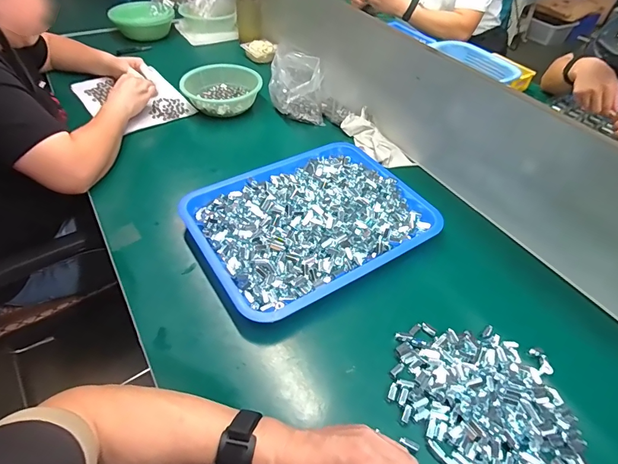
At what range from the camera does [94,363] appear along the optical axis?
104.8 centimetres

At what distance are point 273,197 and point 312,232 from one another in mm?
95

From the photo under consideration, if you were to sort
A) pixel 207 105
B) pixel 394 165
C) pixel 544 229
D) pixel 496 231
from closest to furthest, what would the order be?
pixel 544 229
pixel 496 231
pixel 394 165
pixel 207 105

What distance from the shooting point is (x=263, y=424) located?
39.7 cm

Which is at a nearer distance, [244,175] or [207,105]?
[244,175]

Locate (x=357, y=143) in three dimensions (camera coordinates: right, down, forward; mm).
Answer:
(109, -197, 856)

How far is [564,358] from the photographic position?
22.81 inches

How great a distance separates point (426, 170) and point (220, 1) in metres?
0.86

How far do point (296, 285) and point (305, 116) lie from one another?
1.658ft

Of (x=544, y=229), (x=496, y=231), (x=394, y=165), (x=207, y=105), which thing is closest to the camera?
(x=544, y=229)

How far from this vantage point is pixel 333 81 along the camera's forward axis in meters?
0.95

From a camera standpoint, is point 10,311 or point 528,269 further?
point 10,311

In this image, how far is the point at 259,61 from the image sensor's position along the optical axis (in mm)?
1119

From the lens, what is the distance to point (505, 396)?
470 mm

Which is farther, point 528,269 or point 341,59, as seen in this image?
point 341,59

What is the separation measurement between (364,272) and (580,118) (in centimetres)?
76.1

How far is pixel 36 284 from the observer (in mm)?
851

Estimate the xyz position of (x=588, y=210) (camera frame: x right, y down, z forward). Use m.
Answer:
(0.419, -0.032, 0.576)

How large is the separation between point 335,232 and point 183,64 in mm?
849

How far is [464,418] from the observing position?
45.7 centimetres

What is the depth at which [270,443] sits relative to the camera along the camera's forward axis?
37.9 cm

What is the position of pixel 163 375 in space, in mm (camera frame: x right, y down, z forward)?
(-185, 182, 488)

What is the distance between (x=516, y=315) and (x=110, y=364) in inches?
40.17
